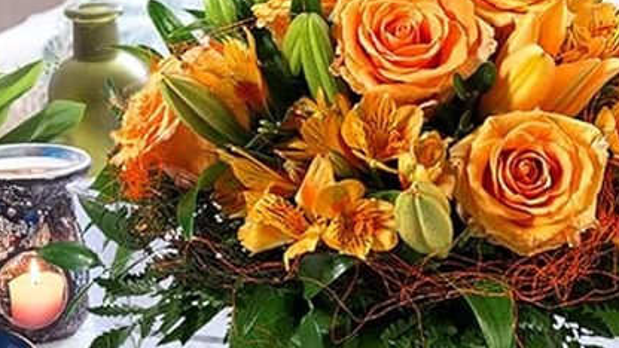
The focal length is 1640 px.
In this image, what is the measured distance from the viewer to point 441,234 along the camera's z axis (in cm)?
79

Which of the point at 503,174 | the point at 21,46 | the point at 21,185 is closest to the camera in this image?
the point at 503,174

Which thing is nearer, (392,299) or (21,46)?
(392,299)

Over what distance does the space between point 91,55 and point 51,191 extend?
213 millimetres

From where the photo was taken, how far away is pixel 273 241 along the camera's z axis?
2.67ft

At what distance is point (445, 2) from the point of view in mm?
814

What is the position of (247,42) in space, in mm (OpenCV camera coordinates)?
(-33, -70, 880)

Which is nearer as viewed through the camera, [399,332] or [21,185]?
[399,332]

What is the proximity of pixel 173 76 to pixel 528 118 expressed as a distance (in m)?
0.19

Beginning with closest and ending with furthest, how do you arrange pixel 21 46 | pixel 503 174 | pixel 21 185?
pixel 503 174
pixel 21 185
pixel 21 46

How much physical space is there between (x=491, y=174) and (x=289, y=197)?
109mm

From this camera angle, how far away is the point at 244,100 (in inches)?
34.0

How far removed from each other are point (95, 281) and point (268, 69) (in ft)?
0.52

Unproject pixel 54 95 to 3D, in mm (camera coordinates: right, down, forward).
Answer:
(-216, -66, 1385)

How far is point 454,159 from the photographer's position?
0.79 meters

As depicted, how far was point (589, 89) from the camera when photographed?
2.71ft

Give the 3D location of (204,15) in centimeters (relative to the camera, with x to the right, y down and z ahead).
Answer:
(-6, -9, 94)

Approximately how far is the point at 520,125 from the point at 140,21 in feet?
5.22

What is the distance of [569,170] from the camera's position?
0.77m

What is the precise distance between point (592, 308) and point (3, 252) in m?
0.50

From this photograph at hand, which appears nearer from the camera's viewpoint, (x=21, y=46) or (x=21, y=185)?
(x=21, y=185)

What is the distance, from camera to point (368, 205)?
31.5 inches

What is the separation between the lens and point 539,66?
812mm
